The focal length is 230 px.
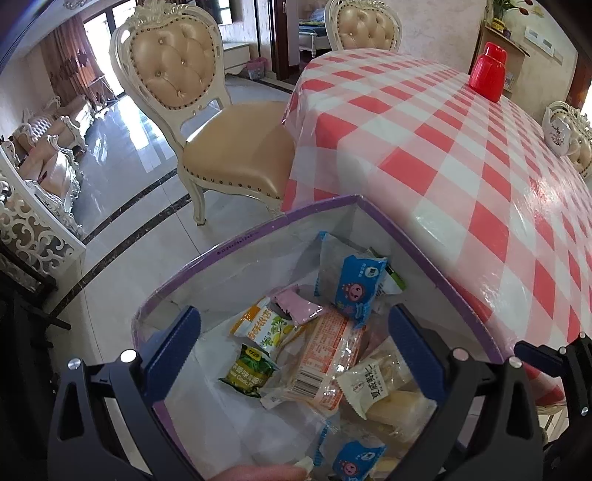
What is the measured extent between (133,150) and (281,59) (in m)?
1.918

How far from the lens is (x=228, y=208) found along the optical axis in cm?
118.9

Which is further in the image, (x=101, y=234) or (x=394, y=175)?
(x=101, y=234)

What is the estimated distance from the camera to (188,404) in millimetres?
202

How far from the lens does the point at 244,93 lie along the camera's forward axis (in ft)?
6.788

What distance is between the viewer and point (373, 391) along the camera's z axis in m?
0.181

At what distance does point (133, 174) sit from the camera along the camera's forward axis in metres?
1.448

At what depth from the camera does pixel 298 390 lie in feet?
0.577

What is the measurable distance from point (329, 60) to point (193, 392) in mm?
742

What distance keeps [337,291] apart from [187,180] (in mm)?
850

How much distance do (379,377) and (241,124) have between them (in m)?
0.868

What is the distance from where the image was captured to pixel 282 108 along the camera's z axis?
813 millimetres

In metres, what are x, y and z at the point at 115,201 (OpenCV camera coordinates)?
(-1.351, -0.319, 1.301)

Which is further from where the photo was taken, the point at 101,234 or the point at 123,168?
the point at 123,168

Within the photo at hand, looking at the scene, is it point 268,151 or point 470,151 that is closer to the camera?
point 470,151

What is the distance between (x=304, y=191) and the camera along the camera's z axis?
0.338 m

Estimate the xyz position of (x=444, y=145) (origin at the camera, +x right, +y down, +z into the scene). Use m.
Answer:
(0.209, -0.138, 0.247)

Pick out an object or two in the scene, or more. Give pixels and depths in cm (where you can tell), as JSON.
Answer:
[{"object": "red container", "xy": [488, 72]}, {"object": "green packet", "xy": [250, 370], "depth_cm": 22.1}, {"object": "orange-printed pack", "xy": [326, 355], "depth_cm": 19.6}, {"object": "blue cartoon packet", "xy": [357, 287], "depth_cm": 20.2}]
